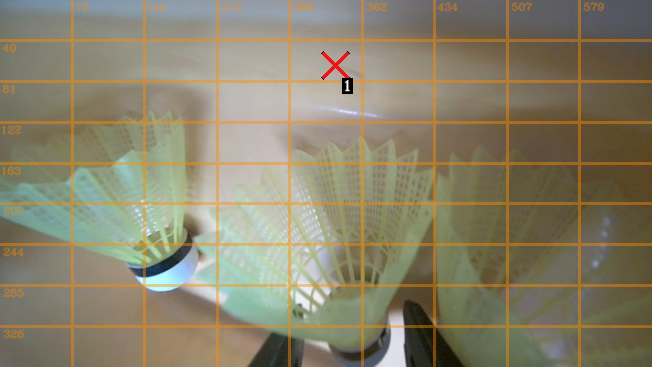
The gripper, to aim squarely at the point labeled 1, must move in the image up.
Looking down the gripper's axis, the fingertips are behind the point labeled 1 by 27 mm.
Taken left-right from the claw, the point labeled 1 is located 4 mm to the left.
